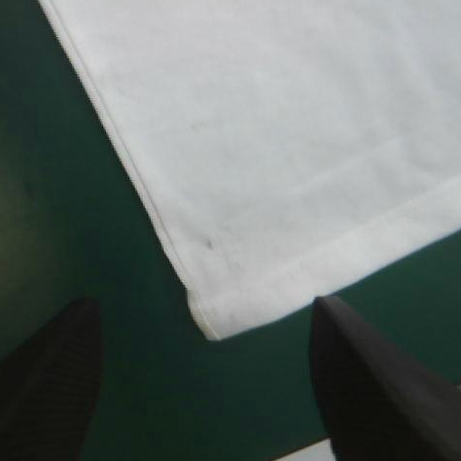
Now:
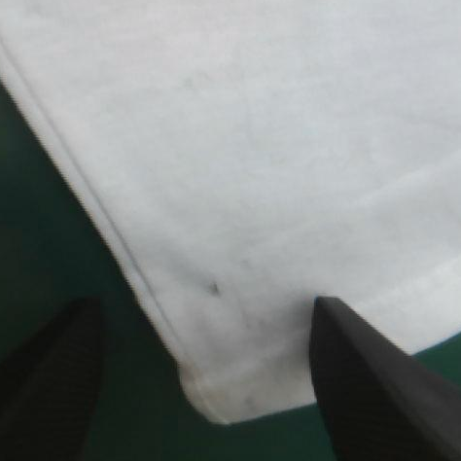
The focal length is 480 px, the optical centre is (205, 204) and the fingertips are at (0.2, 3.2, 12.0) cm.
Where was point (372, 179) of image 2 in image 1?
[297, 178]
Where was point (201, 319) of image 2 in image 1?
[201, 262]
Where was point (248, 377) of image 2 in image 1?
[230, 300]
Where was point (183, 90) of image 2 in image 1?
[190, 130]
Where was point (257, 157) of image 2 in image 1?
[231, 165]
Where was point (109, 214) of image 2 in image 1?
[150, 195]
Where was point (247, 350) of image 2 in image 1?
[229, 283]
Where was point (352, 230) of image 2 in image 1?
[289, 208]
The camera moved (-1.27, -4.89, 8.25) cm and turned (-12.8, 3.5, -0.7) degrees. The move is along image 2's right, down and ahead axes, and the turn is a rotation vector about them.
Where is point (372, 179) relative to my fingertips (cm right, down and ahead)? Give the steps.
Match in image 1: (297, 178)
Lens distortion: small
Without the rotation = (297, 178) rotated by (12.8, -3.5, 0.7) degrees = (271, 69)
Disparity in y = 69 - 179 = -110 px
Pixels from centre = 69 - 204 = -135 px
Depth = (focal length * move down - pixels from centre * move ahead) / disparity = (480 * (-4.89) - (-135) * 8.25) / (-110) = (-2347.2 - (-1113.75)) / (-110) = -1233.45 / (-110) = 11.2 cm
Right of the camera = (x - centre x) * depth / focal length = (372 - 205) * 11.2 / 480 = 3.9 cm
Down from the camera = (y - centre y) * depth / focal length = (179 - 204) * 11.2 / 480 = -0.6 cm
From the fingertips = (right, down, depth) - fingertips = (3.9, -0.6, 11.2) - (0.2, 3.2, 12.0) = (3.7, -3.8, -0.8) cm
Would the fingertips close on that exact spot? no
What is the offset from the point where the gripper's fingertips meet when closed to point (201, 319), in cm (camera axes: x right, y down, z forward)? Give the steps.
Match in image 1: (201, 262)
Lens distortion: small
Without the rotation = (201, 262) rotated by (12.8, -3.5, 0.7) degrees = (171, 154)
Disparity in y = 154 - 319 = -165 px
Pixels from centre = 154 - 204 = -50 px
Depth = (focal length * move down - pixels from centre * move ahead) / disparity = (480 * (-4.89) - (-50) * 8.25) / (-165) = (-2347.2 - (-412.5)) / (-165) = -1934.7 / (-165) = 11.7 cm
Right of the camera = (x - centre x) * depth / focal length = (201 - 205) * 11.7 / 480 = -0.1 cm
Down from the camera = (y - centre y) * depth / focal length = (319 - 204) * 11.7 / 480 = 2.8 cm
From the fingertips = (right, down, depth) - fingertips = (-0.1, 2.8, 11.7) - (0.2, 3.2, 12.0) = (-0.3, -0.4, -0.3) cm
Would the fingertips close on that exact spot? yes
